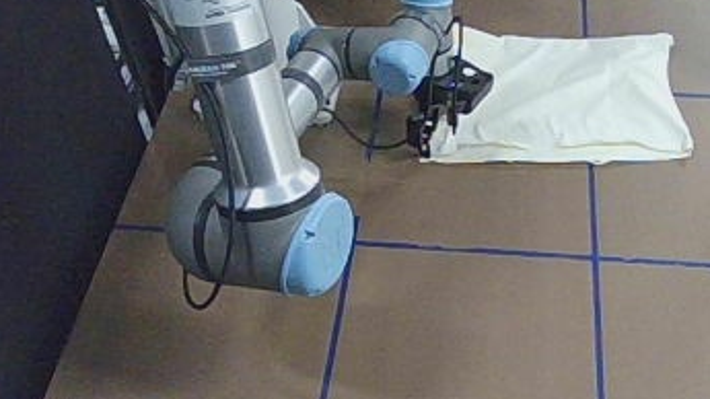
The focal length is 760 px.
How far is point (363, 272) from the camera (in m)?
1.217
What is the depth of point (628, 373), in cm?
111.5
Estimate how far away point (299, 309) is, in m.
1.177
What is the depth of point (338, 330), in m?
1.156
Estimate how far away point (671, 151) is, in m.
1.362
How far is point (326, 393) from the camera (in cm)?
109.5
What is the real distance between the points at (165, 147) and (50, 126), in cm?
25.0
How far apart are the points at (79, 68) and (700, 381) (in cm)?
106.7
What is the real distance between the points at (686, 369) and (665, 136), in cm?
47.0
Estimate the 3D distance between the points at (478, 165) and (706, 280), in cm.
43.5
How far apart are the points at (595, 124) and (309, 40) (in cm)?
55.5
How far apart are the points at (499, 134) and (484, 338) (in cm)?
42.7
